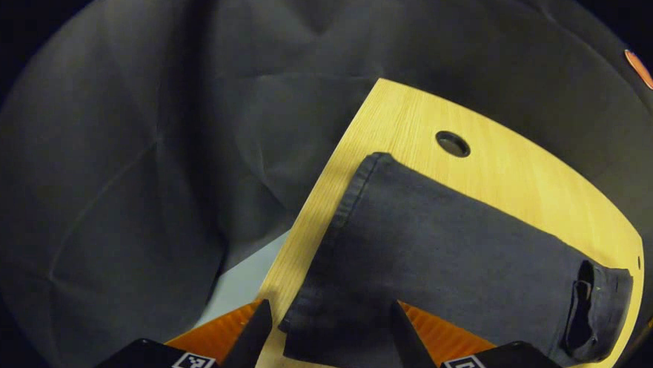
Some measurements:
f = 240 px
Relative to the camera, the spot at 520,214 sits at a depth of 23 centimeters.
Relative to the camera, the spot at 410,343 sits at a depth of 8 centimeters.
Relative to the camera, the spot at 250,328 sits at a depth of 10 centimeters.
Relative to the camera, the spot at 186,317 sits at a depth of 54 centimeters.
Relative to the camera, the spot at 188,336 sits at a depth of 8 centimeters.
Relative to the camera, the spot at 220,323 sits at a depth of 10 centimeters.
